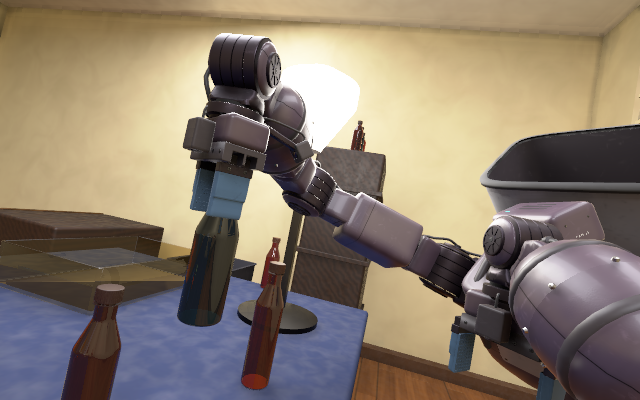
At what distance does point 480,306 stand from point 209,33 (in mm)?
3825

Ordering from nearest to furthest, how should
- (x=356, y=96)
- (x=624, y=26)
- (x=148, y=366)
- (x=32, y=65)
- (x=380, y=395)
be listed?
(x=148, y=366)
(x=356, y=96)
(x=380, y=395)
(x=624, y=26)
(x=32, y=65)

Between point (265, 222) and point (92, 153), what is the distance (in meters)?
2.27

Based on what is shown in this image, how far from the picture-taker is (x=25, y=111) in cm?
381.6

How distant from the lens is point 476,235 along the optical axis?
8.622 ft

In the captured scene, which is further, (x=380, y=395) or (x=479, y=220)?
(x=479, y=220)

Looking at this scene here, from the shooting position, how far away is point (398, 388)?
2197 mm

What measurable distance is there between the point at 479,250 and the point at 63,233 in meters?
3.11

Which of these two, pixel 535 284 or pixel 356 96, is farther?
pixel 356 96

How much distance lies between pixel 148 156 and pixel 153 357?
10.665 ft

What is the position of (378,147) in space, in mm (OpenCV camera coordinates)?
(543, -487, 2868)

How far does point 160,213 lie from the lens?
3.29 meters

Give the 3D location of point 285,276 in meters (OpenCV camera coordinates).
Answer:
(-0.111, 0.247, 0.996)

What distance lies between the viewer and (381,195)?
6.127 ft

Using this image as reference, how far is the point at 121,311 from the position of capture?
821mm

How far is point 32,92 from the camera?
382.0 centimetres

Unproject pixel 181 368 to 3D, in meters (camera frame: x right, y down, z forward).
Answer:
(-0.275, 0.335, 0.614)

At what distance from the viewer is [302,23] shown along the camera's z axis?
10.307 ft

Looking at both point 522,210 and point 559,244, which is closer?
point 559,244

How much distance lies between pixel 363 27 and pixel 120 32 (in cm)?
284.0

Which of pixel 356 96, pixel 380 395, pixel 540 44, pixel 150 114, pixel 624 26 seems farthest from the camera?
pixel 150 114

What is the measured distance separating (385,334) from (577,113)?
2453 millimetres

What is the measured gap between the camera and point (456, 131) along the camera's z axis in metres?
2.74
